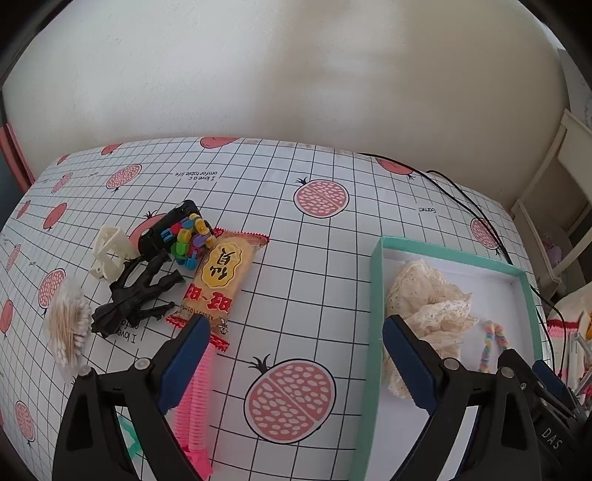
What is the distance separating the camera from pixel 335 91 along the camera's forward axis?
30.6cm

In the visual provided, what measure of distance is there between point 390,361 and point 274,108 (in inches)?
16.31

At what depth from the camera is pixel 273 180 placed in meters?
0.276

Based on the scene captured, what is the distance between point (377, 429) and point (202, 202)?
286mm

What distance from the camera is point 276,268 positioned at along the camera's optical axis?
0.206m

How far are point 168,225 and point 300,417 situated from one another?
20.0 cm

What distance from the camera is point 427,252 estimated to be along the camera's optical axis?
198mm

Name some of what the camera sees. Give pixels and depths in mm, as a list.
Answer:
- snack packet (218, 281): 166 mm

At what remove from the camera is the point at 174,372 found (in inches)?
2.64

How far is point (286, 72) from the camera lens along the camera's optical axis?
290mm

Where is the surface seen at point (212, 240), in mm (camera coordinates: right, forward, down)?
(-73, 191, -12)

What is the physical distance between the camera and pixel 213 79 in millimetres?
308

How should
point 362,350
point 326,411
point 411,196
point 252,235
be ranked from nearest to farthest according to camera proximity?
point 326,411
point 362,350
point 252,235
point 411,196

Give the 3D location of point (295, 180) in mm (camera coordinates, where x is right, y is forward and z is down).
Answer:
(-1, 279, -95)

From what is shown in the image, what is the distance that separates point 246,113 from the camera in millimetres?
363

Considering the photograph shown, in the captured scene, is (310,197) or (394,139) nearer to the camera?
(310,197)

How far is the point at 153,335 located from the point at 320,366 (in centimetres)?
14.2

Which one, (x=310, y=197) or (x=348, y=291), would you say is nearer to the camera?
(x=348, y=291)
